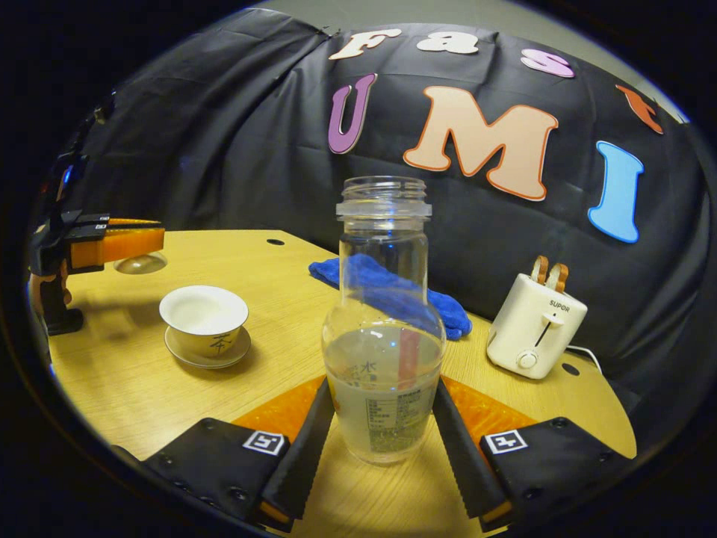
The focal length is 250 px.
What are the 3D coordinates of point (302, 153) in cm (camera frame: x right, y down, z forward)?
(-22.6, -49.3, 79.1)

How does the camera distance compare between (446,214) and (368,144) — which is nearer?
(446,214)

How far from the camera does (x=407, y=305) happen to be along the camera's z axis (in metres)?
0.09

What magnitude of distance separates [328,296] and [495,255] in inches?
15.48

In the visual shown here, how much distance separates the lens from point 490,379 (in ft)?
0.90

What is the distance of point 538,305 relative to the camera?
0.27 meters

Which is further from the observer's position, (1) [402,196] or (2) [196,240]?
(2) [196,240]

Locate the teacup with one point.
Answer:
(205, 321)

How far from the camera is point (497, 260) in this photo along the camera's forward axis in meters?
0.49

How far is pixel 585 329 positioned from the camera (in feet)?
1.20

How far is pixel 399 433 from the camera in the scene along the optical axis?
0.09m

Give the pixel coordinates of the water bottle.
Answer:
(384, 329)

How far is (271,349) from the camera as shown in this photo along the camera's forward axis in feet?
0.86

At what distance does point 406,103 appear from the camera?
54.3 cm

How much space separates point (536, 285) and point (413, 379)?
30.8 cm

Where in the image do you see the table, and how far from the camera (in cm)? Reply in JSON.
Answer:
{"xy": [267, 269], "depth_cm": 51.2}

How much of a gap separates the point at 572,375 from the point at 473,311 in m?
0.32

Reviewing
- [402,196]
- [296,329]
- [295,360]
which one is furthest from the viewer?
[296,329]

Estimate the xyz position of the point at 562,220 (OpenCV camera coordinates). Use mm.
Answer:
(458, -135, 387)

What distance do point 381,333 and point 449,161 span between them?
1.927 ft
